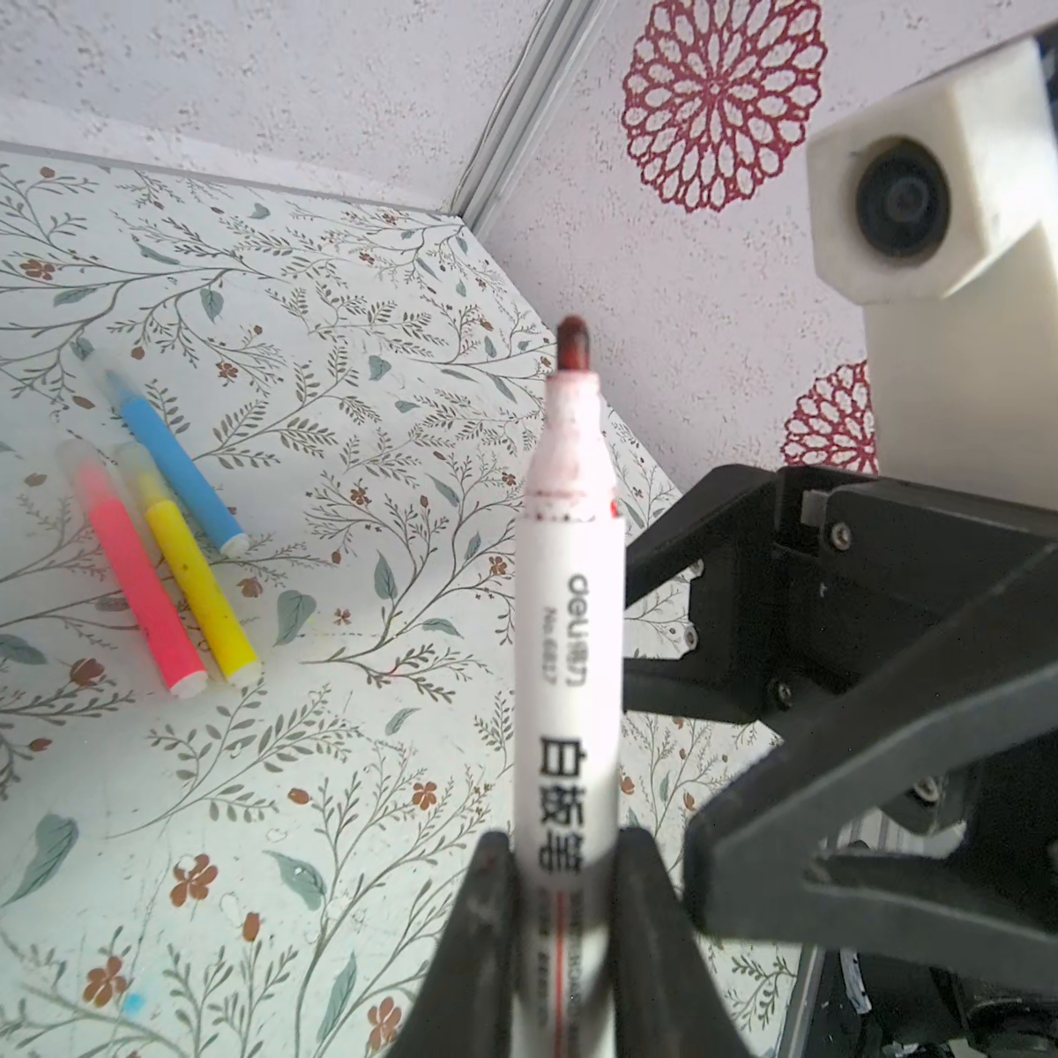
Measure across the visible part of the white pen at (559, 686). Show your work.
True size: about 1.5 cm
Edge pixels: (516, 686), (621, 688)
Apparent size = sqrt((621 - 516)^2 + (688 - 686)^2) = 105 px
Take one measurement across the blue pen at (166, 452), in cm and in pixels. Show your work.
True size: about 12.2 cm
Edge pixels: (107, 371), (241, 555)
Apparent size = sqrt((241 - 107)^2 + (555 - 371)^2) = 228 px
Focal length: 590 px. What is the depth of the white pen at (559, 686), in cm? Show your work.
Depth = focal length * true size / apparent size = 590 * 1.5 / 105 = 8.4 cm
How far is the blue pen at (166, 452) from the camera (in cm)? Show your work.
Depth = focal length * true size / apparent size = 590 * 12.2 / 228 = 31.6 cm
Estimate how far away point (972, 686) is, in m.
0.08
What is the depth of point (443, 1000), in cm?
6.1
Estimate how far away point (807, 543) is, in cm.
16.1
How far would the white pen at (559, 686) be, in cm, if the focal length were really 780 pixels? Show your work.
Depth = focal length * true size / apparent size = 780 * 1.5 / 105 = 11.1 cm
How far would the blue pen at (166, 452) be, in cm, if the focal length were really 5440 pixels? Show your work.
Depth = focal length * true size / apparent size = 5440 * 12.2 / 228 = 291.1 cm
